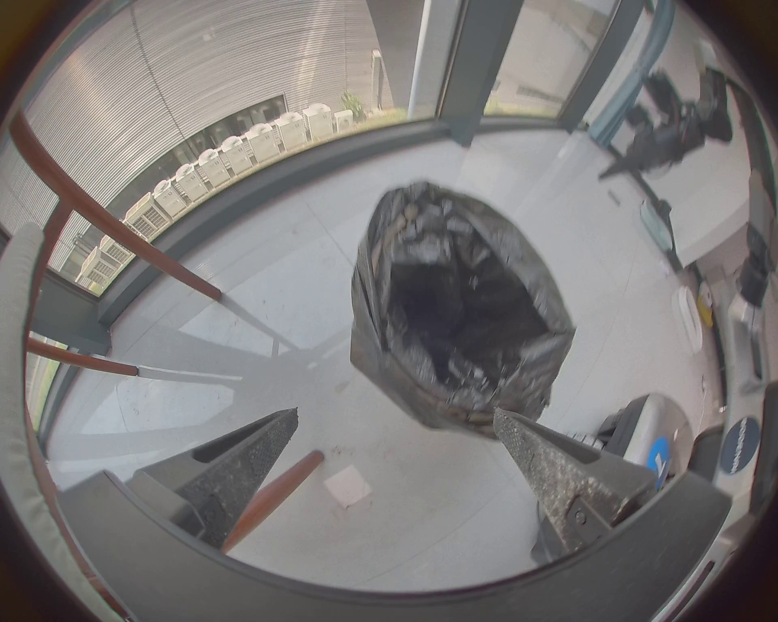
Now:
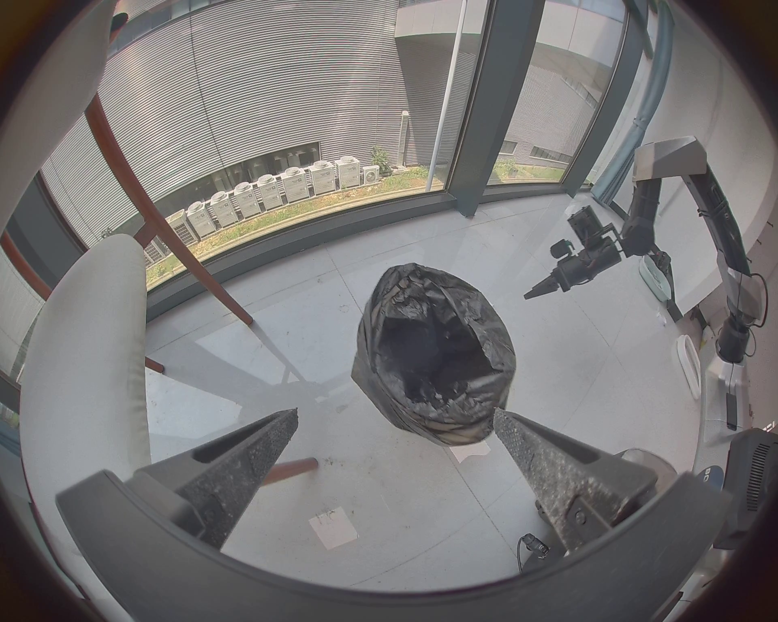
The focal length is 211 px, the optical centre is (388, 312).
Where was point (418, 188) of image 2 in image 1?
[402, 120]
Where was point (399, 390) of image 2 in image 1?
[427, 376]
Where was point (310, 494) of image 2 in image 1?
[321, 488]
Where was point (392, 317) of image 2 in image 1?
[402, 263]
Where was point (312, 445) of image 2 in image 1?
[314, 433]
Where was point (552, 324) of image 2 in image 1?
[567, 267]
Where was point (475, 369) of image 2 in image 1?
[514, 329]
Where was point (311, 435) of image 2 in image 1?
[312, 422]
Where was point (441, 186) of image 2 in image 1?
[431, 113]
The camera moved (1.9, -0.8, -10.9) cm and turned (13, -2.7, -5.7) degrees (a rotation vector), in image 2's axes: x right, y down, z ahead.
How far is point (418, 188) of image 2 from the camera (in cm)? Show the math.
Same point in image 1: (402, 120)
Lens distortion: too large to triangulate
Estimated depth ≈ 81.5 cm
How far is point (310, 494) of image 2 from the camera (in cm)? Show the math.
Same point in image 1: (321, 488)
Lens distortion: too large to triangulate
Estimated depth ≈ 35.1 cm
